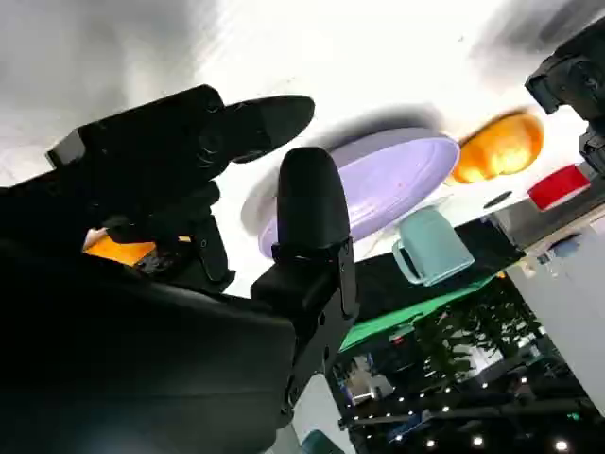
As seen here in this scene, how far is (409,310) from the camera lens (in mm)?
1027

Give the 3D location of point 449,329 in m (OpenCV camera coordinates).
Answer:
(1.613, 1.092, 4.060)

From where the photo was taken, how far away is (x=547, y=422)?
3744 millimetres

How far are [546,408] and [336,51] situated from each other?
4.74 m

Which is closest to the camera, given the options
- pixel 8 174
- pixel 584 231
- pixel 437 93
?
pixel 8 174

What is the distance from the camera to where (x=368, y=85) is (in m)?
0.22

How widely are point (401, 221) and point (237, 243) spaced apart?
273 mm

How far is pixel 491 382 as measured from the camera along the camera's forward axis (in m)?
4.00

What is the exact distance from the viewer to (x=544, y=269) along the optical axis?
2.24 m

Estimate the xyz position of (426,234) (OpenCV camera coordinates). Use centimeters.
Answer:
(17.1, 0.5, 51.0)

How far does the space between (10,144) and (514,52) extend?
0.30m

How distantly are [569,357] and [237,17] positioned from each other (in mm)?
2899

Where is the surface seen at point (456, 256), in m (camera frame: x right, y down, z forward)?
(0.204, 0.035, 0.491)

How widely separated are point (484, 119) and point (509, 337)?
4317mm

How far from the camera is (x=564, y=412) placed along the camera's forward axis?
12.066ft

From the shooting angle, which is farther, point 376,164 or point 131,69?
point 376,164

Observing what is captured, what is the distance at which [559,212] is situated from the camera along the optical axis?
1.83 metres

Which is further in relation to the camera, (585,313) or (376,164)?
(585,313)

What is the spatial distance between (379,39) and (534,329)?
178.96 inches

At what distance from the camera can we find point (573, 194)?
2.247ft

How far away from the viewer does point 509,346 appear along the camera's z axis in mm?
3948

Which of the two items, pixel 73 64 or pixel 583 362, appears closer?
pixel 73 64

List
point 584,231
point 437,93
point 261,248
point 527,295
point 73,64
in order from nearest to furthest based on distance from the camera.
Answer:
point 73,64
point 437,93
point 261,248
point 584,231
point 527,295
